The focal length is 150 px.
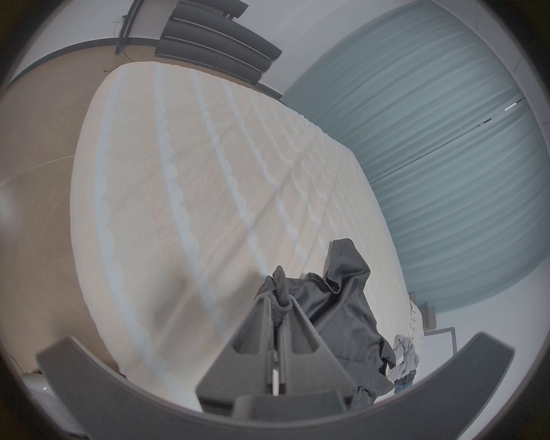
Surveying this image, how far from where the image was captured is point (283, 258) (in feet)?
0.676

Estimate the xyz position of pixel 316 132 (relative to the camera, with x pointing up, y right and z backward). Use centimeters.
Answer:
(37.4, 17.9, -57.1)

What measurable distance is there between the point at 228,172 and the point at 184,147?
2.64 inches

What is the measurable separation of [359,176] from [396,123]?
2.910ft

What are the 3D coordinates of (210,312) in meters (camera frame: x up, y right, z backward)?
(-0.090, -0.063, -0.122)

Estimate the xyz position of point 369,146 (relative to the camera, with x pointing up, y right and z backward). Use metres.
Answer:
(0.732, 0.946, -1.234)

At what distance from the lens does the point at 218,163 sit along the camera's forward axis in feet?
0.624

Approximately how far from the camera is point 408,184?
1.075 metres

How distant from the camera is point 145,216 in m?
0.113

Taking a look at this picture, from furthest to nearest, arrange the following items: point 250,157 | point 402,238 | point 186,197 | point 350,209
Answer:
point 402,238 > point 350,209 > point 250,157 > point 186,197

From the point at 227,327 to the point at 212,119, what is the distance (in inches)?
11.70

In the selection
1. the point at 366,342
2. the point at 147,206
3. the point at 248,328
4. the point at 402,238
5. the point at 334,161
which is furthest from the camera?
the point at 402,238

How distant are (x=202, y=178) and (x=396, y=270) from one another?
3.713 ft

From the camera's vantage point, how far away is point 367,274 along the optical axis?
27.1 centimetres

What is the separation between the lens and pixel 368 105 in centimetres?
111.1

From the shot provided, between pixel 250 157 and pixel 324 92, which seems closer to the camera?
pixel 250 157

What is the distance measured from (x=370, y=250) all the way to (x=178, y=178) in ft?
1.947

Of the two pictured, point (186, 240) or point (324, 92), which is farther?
point (324, 92)

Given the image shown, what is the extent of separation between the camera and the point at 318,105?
1461 millimetres

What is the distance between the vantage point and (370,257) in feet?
1.498

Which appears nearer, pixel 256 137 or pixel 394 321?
pixel 256 137

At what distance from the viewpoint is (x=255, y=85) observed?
145.0cm

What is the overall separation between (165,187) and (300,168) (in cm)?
27.2
